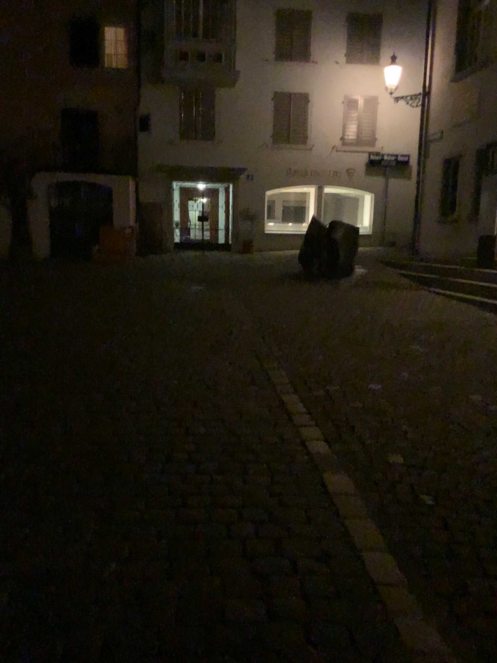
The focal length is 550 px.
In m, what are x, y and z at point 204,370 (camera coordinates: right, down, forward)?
(-0.36, 0.39, 4.58)

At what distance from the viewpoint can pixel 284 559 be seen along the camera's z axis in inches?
85.7

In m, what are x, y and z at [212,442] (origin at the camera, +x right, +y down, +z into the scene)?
(-0.21, 0.69, 3.19)

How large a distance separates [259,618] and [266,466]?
112 cm

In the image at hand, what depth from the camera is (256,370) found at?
15.1ft

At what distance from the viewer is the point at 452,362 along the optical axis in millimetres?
4773

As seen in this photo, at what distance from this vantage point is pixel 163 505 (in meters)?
2.51

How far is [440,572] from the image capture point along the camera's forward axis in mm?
2131

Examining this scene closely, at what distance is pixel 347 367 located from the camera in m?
4.65

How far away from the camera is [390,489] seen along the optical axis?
9.06 ft

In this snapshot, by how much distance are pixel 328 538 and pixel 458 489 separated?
2.74 ft

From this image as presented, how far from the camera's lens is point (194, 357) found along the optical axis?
16.2ft

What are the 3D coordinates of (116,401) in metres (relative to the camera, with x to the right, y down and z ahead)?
(-0.90, 0.53, 3.78)

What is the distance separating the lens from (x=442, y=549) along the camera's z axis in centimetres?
228
